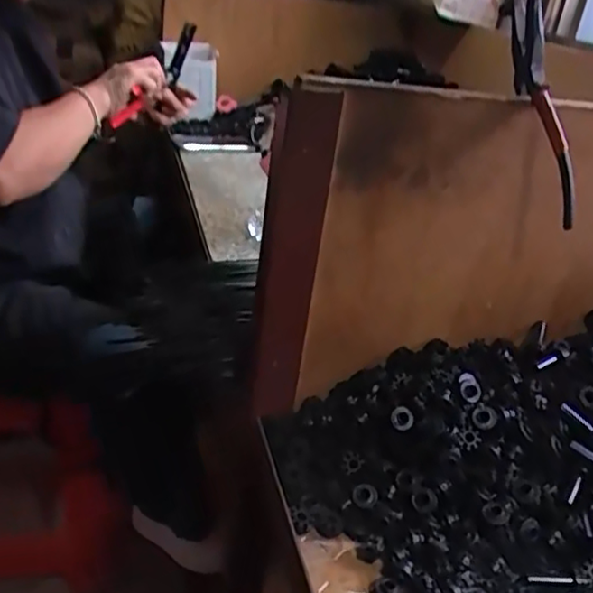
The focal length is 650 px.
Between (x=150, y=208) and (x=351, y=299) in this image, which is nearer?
(x=351, y=299)

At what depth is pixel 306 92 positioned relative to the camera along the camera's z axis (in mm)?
436

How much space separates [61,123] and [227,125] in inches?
33.71

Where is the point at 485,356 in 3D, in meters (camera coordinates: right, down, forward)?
(0.163, 0.052, 0.560)

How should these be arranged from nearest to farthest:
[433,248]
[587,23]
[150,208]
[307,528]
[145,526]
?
[307,528] < [433,248] < [145,526] < [587,23] < [150,208]

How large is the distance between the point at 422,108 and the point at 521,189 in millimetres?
122

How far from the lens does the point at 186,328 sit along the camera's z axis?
77.5 centimetres

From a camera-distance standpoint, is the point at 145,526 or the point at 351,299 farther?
the point at 145,526

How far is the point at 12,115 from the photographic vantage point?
0.770m

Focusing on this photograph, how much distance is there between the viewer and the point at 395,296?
55.2 centimetres

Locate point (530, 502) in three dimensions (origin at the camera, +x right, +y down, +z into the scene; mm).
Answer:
(168, 148, 460)

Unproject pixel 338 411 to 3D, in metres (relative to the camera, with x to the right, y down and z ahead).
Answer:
(0.036, 0.097, 0.545)

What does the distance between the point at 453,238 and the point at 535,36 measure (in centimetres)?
15.6

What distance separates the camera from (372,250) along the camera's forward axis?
519 millimetres

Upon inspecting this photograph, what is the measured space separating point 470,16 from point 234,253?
2.875 ft

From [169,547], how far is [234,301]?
0.606 meters

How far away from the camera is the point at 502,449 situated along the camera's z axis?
1.640 feet

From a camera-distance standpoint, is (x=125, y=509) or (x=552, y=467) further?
(x=125, y=509)

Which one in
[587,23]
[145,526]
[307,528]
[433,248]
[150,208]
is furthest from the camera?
[150,208]

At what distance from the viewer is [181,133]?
1.478 meters

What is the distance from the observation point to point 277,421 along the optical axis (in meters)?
0.550

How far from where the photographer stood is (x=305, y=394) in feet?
1.882

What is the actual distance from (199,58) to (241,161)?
439 millimetres
